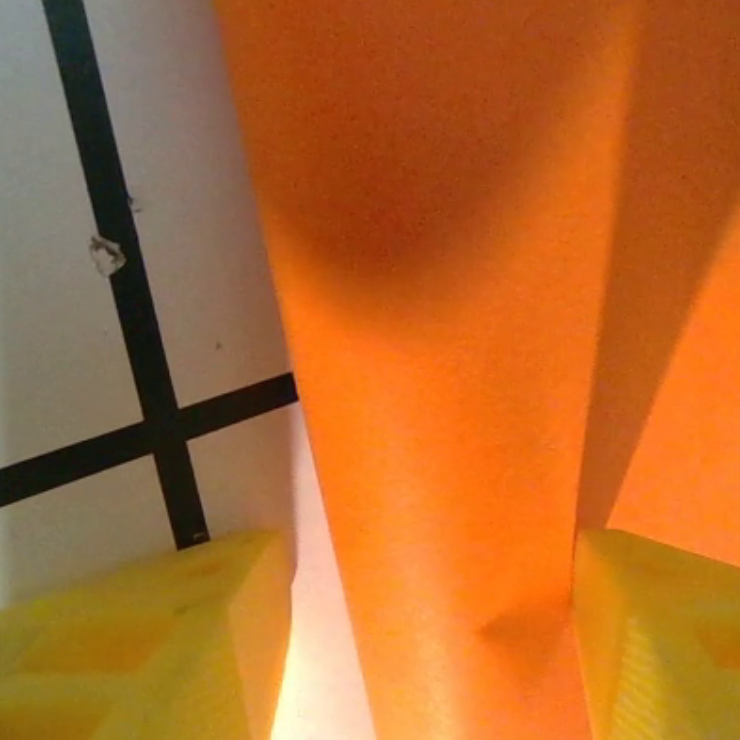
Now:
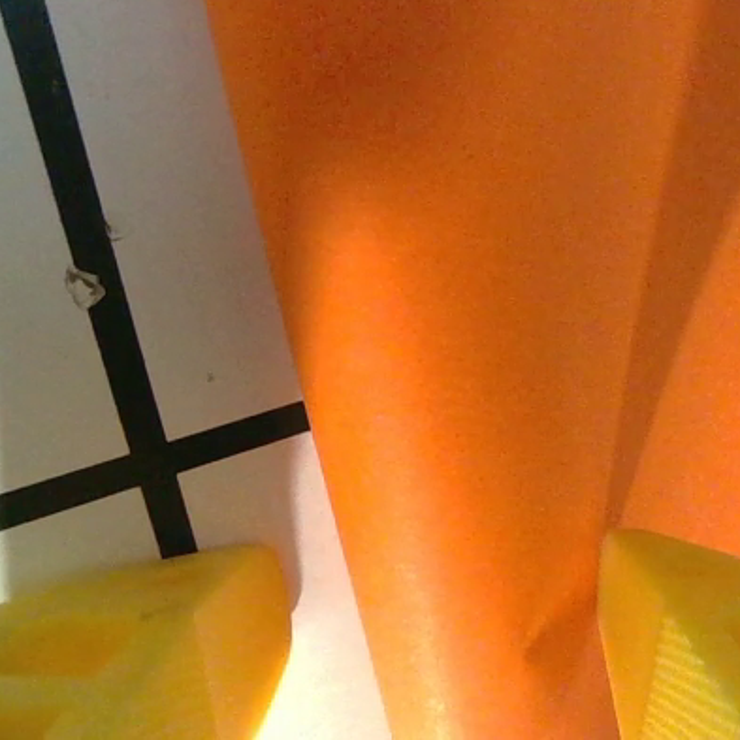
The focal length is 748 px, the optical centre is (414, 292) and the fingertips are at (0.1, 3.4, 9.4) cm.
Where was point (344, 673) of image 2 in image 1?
[337, 645]
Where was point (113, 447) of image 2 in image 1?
[127, 416]
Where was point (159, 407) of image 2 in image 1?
[171, 376]
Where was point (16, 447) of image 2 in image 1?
[31, 417]
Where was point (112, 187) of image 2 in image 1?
[136, 164]
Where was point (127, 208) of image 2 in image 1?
[149, 185]
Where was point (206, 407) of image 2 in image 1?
[216, 374]
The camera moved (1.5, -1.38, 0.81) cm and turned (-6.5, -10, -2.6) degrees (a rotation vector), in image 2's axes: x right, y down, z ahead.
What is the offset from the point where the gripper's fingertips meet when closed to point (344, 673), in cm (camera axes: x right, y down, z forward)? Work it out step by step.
Match in image 1: (337, 645)
Lens distortion: small
With the camera's turn undone = (337, 645) rotated by (6.5, 10, 2.6) degrees = (455, 544)
Shift in y = 544 - 673 = -129 px
Pixels from centre = 544 - 292 = 252 px
Depth = (focal length * move down - pixels from centre * move ahead) / shift = (748 * (-1.38) - 252 * 0.81) / (-129) = (-1032.24 - 204.12) / (-129) = -1236.36 / (-129) = 9.6 cm
Right of the camera = (x - centre x) * depth / focal length = (344 - 414) * 9.6 / 748 = -0.9 cm
Down from the camera = (y - centre y) * depth / focal length = (673 - 292) * 9.6 / 748 = 4.9 cm
Offset = (right, down, depth) - fingertips = (-0.9, 4.9, 9.6) - (0.1, 3.4, 9.4) = (-1.0, 1.5, 0.2) cm
Between the fingers? maybe
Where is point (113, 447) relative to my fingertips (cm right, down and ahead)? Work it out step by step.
Match in image 1: (127, 416)
Lens distortion: small
With the camera's turn undone = (127, 416) rotated by (6.5, 10, 2.6) degrees = (268, 317)
Shift in x = 268 - 113 = 155 px
Pixels from centre = 268 - 414 = -146 px
Depth = (focal length * move right - pixels from centre * move ahead) / shift = (748 * 1.5 - (-146) * 0.81) / 155 = (1122 - (-118.26)) / 155 = 1240.26 / 155 = 8.0 cm
Right of the camera = (x - centre x) * depth / focal length = (113 - 414) * 8.0 / 748 = -3.2 cm
Down from the camera = (y - centre y) * depth / focal length = (447 - 292) * 8.0 / 748 = 1.7 cm
Offset = (right, down, depth) - fingertips = (-3.2, 1.7, 8.0) - (0.1, 3.4, 9.4) = (-3.3, -1.7, -1.4) cm
Between the fingers? no
